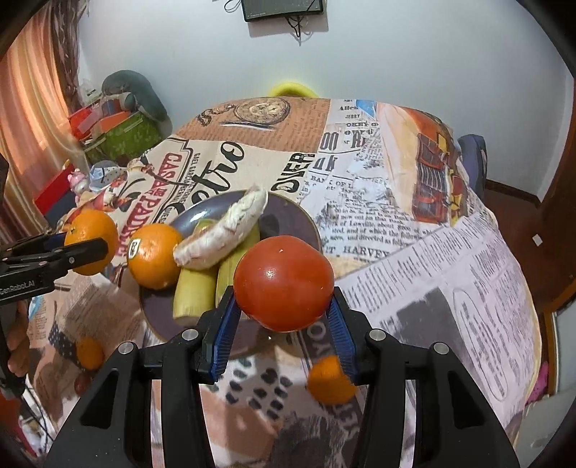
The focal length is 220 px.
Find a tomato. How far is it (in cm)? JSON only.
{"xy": [283, 278], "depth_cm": 9.3}
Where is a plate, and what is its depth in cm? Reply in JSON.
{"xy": [283, 216], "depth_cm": 23.5}
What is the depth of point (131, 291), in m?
0.21
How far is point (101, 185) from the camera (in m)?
0.53
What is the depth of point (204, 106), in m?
1.18
